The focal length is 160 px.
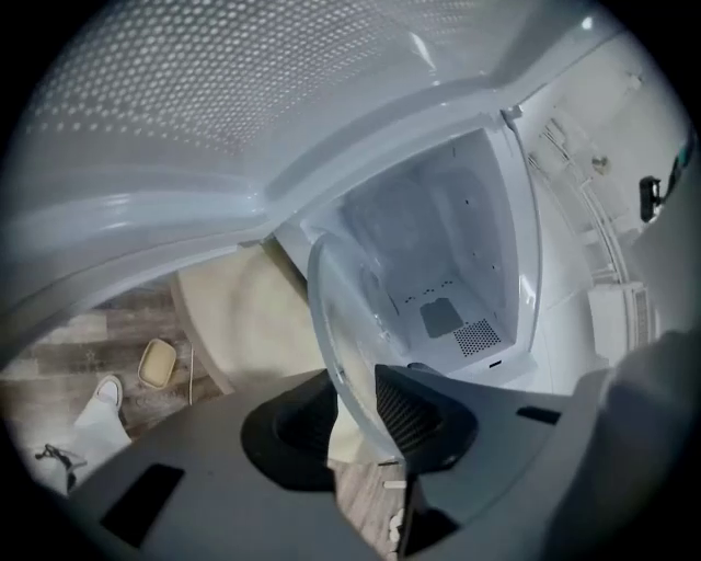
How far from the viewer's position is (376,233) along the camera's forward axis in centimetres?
38.0

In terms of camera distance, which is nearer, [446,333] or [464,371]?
[464,371]

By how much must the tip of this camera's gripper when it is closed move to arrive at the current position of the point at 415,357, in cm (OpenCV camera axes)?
(10.4, 8.3, 16.5)

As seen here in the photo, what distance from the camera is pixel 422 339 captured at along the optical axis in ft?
0.987

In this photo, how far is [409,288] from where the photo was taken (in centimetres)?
43.1

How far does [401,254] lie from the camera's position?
395 mm

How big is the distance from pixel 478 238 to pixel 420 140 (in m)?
0.204

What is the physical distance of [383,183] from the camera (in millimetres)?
318

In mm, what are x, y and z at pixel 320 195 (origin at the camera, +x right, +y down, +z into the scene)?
(-26, -69, 119)

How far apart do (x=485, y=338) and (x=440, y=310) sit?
0.387 ft

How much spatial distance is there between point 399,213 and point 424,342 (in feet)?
0.917

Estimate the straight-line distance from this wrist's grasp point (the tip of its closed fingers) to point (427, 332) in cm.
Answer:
24.5

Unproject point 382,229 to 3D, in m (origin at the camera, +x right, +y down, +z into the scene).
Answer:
(0.068, -0.125, 0.374)

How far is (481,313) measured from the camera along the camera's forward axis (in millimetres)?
264

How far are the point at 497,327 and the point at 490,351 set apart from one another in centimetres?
4.9

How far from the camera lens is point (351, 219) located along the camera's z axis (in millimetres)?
360

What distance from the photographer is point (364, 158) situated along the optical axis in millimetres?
99

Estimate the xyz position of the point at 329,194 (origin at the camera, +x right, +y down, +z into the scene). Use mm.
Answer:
(-20, -70, 121)

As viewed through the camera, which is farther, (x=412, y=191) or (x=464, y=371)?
(x=412, y=191)

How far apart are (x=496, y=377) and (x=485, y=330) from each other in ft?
0.279

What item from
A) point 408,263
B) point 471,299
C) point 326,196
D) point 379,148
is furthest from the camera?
point 408,263

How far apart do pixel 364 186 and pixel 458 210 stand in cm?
18.9

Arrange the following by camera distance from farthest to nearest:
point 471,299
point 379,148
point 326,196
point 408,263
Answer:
point 408,263, point 471,299, point 326,196, point 379,148

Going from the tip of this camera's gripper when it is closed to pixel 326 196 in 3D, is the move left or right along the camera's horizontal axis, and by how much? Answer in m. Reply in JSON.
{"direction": "left", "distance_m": 0.029}

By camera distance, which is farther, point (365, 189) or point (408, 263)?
point (408, 263)

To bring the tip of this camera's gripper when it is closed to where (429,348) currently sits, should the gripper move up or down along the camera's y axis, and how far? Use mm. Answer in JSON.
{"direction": "down", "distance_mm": 67}

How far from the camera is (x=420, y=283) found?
418mm
